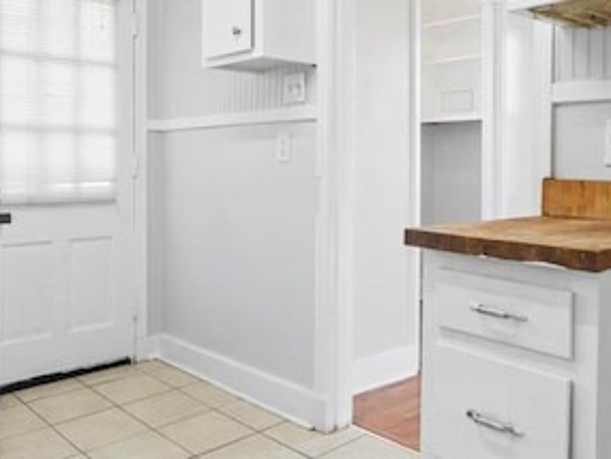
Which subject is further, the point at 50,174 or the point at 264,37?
the point at 50,174

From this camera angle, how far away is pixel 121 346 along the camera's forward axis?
341cm

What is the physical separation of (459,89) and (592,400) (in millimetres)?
3228

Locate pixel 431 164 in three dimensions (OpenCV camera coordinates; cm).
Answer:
(91, -49, 473)

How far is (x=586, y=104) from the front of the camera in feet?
5.96

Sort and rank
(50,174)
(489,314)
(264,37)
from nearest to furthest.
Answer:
(489,314) < (264,37) < (50,174)

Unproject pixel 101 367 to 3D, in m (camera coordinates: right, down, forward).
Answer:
(-1.07, 0.71, 3.35)

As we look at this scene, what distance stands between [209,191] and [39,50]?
1.09 meters

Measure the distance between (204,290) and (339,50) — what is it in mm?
1389

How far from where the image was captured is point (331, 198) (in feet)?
8.53

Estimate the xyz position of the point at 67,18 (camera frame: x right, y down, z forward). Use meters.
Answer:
(-1.21, -1.07, 3.10)

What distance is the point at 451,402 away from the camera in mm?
1492

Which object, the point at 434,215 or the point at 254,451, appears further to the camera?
the point at 434,215

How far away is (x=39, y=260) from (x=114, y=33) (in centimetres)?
124

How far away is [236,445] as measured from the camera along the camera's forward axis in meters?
2.53

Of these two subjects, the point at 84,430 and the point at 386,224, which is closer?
the point at 84,430

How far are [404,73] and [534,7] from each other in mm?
1649

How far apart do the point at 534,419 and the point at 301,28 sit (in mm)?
1723

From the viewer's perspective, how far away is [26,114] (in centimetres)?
301

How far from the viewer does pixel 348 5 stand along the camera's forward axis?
2567 mm

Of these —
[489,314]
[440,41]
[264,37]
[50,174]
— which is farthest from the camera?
[440,41]

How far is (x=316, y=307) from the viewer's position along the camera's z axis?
2.67 meters

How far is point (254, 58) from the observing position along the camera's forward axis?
2.50m
